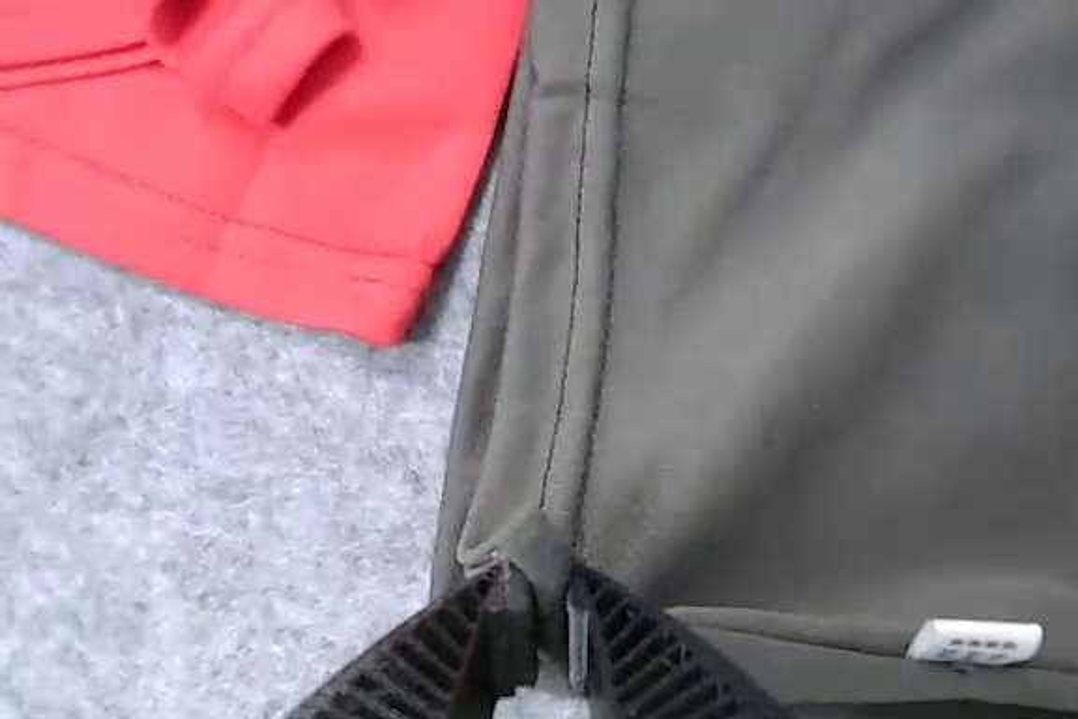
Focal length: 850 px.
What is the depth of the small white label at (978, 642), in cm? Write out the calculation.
Real span: about 2.2 cm
Opposite edges: (912, 640), (1041, 645)
Apparent span = sqrt((1041 - 912)^2 + (645 - 640)^2) = 129 px
Distance = focal length * real span / apparent span = 850 * 2.2 / 129 = 14.5 cm
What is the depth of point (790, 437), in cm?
15.4
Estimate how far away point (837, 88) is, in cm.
15.8
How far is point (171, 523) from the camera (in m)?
0.176
